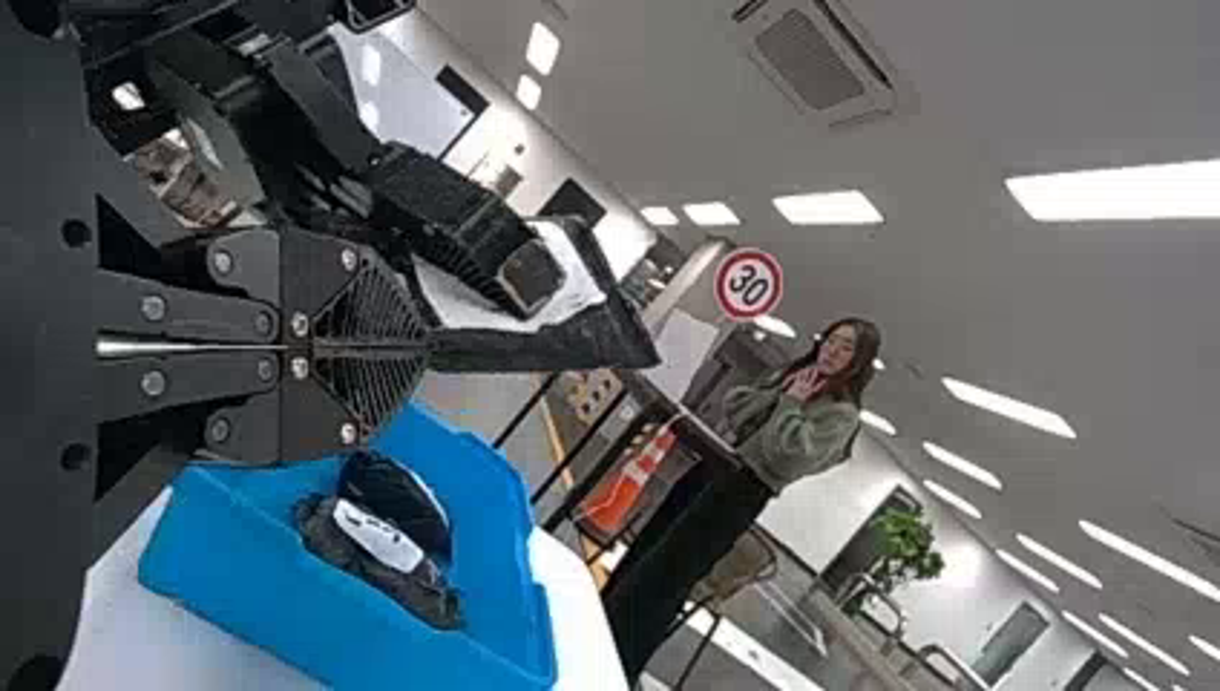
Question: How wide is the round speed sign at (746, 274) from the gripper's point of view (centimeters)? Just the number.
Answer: 37.9

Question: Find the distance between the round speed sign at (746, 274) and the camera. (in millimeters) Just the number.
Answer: 3710

